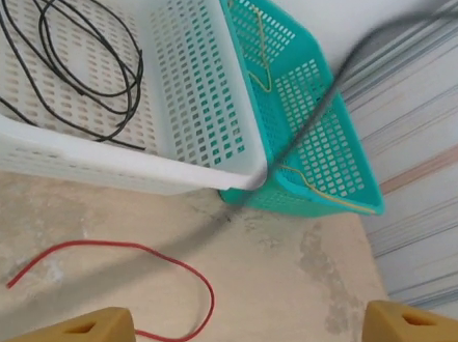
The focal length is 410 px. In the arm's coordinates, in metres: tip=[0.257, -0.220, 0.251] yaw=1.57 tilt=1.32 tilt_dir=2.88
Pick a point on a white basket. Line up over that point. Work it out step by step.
White basket: pixel (194, 122)
Going straight down, the gripper lands: below the picture
Gap right in the picture ≈ 0.099 m
Gap up in the picture ≈ 0.302 m
Picture right, in the arm's axes = (cos(yaw), sin(yaw)) = (cos(1.57), sin(1.57)) = (0.001, 1.000)
Picture up, in the arm's axes = (-sin(yaw), cos(yaw)) = (-1.000, 0.001)
Move = gap right * picture right + gap up * picture up = 0.099 * (0.001, 1.000) + 0.302 * (-1.000, 0.001) = (-0.302, 0.099) m
Goal = tip + move = (0.257, -0.220) + (-0.302, 0.099) = (-0.045, -0.121) m
Distance to move = sqrt((-0.302)^2 + 0.099^2) = 0.318 m
Lined up before moving (within 0.02 m)? 0.318 >= 0.02, so no
